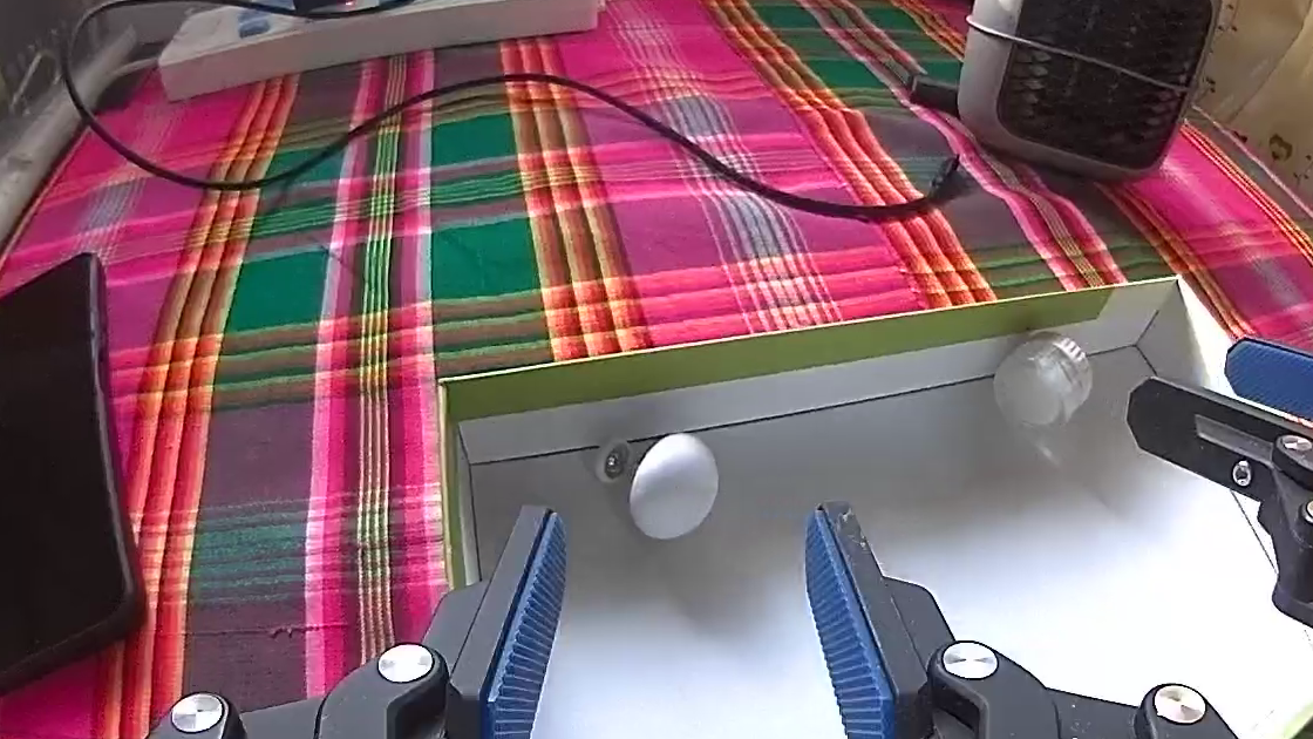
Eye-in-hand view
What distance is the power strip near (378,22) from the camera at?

The camera is 32.7 centimetres from the power strip near (378,22).

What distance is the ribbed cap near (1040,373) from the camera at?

The camera is 18.7 centimetres from the ribbed cap near (1040,373).

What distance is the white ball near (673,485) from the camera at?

The camera is 16.1 centimetres from the white ball near (673,485).

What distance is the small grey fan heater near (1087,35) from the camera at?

The camera is 25.7 centimetres from the small grey fan heater near (1087,35).

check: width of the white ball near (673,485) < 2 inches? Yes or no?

yes

